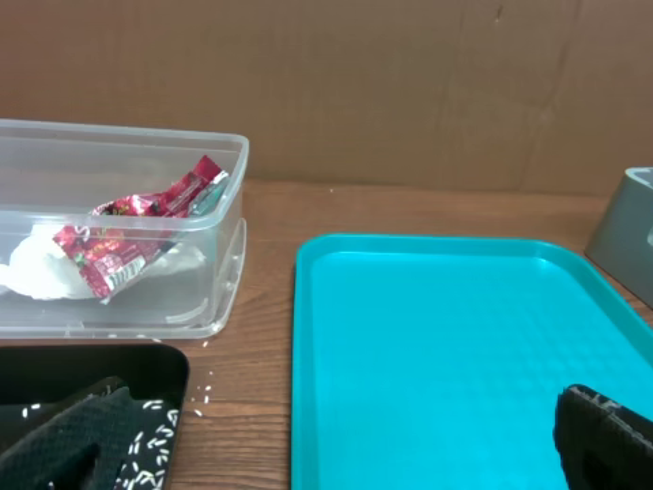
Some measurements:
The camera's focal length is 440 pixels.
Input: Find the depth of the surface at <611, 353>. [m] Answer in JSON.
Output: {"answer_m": 0.353}
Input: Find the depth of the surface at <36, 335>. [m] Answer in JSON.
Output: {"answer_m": 0.330}
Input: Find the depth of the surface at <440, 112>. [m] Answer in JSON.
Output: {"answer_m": 0.573}
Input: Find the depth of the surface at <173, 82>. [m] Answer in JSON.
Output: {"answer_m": 0.547}
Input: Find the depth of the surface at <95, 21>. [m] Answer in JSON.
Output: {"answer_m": 0.509}
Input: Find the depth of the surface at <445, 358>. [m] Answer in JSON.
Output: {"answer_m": 0.337}
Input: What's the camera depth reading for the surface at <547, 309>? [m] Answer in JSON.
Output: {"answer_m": 0.398}
